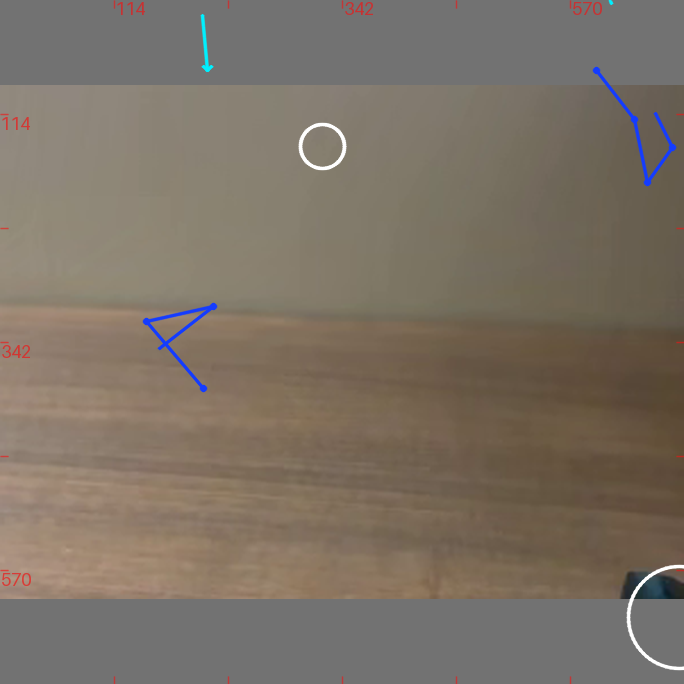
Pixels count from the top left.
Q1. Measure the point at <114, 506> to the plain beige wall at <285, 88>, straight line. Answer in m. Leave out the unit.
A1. 0.336

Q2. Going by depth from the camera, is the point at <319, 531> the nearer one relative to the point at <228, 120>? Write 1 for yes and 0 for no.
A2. 1

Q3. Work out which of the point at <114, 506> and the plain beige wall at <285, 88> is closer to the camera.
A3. point at <114, 506>

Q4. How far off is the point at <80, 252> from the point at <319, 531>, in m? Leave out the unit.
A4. 0.352

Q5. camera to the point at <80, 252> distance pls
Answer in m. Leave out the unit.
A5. 0.608

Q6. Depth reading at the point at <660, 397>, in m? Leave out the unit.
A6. 0.540

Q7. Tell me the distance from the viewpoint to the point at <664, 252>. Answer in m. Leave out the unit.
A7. 0.620

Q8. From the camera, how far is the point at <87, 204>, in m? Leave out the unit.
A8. 0.591

